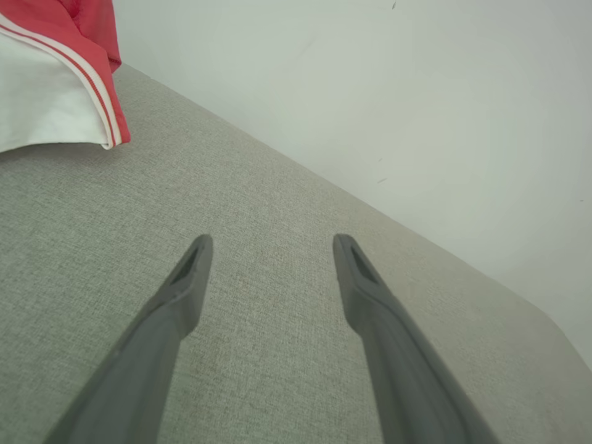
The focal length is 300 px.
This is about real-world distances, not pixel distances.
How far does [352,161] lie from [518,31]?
1.107ft

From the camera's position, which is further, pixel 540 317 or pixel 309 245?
pixel 540 317

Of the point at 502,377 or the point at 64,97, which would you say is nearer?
the point at 64,97

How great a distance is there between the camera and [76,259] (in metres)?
0.160

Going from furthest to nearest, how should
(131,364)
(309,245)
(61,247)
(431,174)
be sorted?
(431,174), (309,245), (61,247), (131,364)

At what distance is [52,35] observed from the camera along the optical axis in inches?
6.70

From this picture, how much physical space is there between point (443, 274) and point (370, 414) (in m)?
0.280

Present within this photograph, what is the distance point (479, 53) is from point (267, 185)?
0.469m

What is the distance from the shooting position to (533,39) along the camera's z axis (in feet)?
1.714

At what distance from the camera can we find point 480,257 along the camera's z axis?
0.757 meters

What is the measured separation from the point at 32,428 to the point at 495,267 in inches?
35.61

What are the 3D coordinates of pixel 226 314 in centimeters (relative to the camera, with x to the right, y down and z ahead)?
(-4.5, 6.1, 18.9)

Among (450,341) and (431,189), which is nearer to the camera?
(450,341)

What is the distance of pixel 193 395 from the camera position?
150 millimetres

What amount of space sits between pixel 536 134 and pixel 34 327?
0.789m

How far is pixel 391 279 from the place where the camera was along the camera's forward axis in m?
0.329

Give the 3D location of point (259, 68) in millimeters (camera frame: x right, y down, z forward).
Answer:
(-65, -275, 541)

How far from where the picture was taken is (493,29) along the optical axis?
51.5cm

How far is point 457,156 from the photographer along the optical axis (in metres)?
0.628

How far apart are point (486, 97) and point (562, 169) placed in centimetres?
24.6

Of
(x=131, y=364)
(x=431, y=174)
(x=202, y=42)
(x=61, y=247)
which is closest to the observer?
(x=131, y=364)

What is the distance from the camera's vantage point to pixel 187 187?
25.1 centimetres

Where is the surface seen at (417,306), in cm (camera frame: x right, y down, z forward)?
(12.6, 8.8, 31.6)
